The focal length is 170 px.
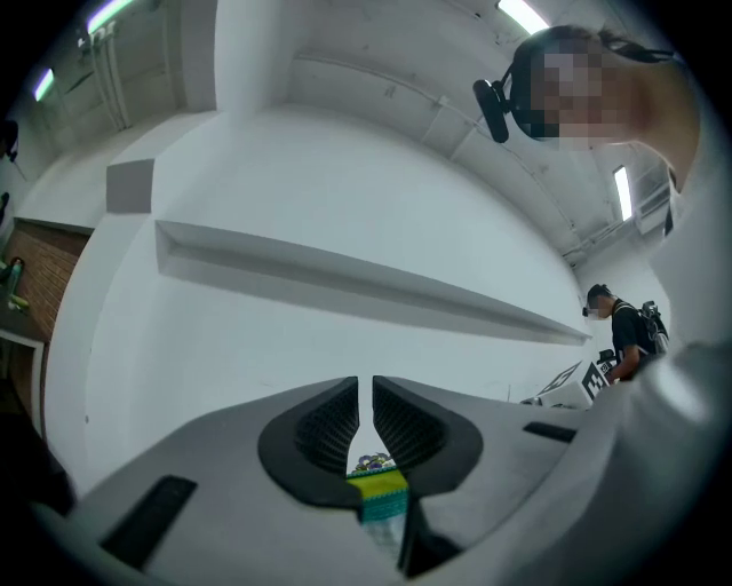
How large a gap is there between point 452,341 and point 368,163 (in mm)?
1083

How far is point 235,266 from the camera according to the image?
588mm

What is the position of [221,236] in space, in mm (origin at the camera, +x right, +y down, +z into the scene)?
(-509, -201, 495)

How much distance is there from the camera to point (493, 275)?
33.13 inches

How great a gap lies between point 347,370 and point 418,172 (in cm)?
128.0

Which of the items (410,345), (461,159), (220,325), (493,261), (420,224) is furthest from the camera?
(461,159)

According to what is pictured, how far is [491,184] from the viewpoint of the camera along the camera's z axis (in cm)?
165.9

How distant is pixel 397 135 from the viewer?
1.292 m

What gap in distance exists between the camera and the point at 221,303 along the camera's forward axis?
524 mm

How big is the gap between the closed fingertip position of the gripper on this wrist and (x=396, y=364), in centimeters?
59.4

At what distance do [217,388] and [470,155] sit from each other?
2.633 m

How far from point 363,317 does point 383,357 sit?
17.5 cm

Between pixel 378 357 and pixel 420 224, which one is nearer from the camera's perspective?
pixel 378 357

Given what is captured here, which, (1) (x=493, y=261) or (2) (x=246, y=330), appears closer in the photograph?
(2) (x=246, y=330)

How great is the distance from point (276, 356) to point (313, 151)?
1.023 metres

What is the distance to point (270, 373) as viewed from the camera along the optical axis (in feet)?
1.641

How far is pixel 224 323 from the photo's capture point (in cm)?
50.6

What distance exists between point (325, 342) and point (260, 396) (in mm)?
286

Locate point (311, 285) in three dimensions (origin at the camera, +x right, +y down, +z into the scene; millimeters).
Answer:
(-208, -28, 661)

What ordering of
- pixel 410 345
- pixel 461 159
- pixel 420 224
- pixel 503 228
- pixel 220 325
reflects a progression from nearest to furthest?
pixel 220 325, pixel 410 345, pixel 420 224, pixel 503 228, pixel 461 159

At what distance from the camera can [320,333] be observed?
60.4cm

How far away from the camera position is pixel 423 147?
1375 mm

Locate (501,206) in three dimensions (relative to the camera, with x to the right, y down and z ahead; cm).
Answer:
(148.0, -93.5, 147.3)

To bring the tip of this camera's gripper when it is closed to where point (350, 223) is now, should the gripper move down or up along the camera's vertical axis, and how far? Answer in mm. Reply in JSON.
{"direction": "up", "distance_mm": 319}

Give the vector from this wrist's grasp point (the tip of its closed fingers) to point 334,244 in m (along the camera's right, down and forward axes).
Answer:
(-0.111, -0.219, 0.464)

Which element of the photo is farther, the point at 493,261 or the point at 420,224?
the point at 493,261

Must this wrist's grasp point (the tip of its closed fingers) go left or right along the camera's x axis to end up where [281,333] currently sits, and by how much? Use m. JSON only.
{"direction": "left", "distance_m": 0.296}
